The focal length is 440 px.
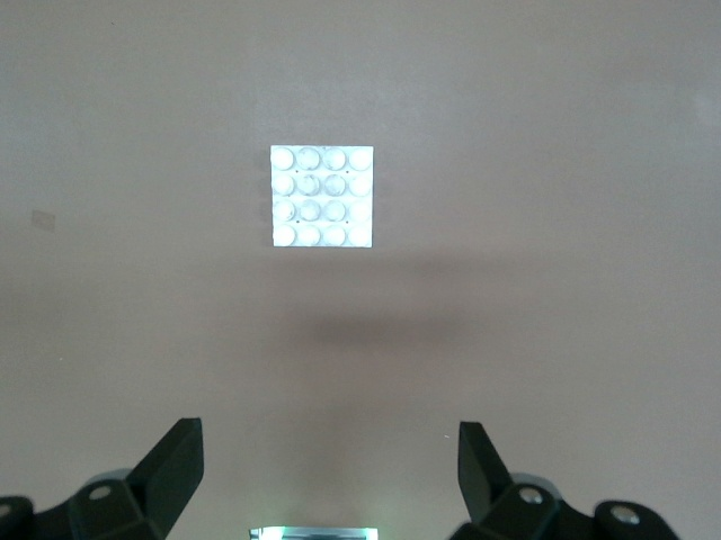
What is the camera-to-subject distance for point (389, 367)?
0.61 m

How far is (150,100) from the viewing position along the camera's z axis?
0.54 meters

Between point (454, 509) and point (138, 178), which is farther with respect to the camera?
point (454, 509)

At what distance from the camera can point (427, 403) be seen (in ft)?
2.04

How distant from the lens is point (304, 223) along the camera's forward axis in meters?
0.57

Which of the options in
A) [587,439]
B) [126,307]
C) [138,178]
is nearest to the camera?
[138,178]

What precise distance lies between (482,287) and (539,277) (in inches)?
3.02

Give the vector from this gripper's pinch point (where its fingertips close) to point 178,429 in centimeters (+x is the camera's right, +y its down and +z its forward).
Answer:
(-5.2, -0.6, -1.7)

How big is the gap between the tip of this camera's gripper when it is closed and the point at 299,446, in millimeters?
518

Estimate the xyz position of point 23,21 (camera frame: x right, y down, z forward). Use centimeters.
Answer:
(-40.4, -29.7, 51.5)

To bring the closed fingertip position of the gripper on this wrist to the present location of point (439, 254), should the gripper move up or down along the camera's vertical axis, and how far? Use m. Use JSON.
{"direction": "up", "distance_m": 0.082}

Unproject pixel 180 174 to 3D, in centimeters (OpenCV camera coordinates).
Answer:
(-23.3, -12.4, 55.4)

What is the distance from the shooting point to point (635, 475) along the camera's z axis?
2.133 feet

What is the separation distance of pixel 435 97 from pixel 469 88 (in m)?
0.04

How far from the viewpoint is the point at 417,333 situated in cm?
60.1

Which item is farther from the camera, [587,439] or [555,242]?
[587,439]

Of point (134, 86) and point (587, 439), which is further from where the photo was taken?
point (587, 439)

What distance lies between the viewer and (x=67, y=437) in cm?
63.2

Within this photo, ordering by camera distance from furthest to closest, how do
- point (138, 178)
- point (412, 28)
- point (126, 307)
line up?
point (126, 307) → point (138, 178) → point (412, 28)

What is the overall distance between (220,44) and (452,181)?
0.33 m

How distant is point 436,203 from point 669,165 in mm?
303

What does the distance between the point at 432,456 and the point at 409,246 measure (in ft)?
1.03

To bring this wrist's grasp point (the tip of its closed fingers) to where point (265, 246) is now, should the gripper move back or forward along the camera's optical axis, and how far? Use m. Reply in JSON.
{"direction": "forward", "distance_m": 0.411}

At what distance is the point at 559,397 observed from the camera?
0.62m

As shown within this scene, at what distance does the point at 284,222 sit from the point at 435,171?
0.20 meters

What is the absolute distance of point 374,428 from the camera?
2.069ft

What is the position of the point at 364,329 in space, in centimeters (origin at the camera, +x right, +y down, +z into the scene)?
(0.1, 7.9, 59.9)
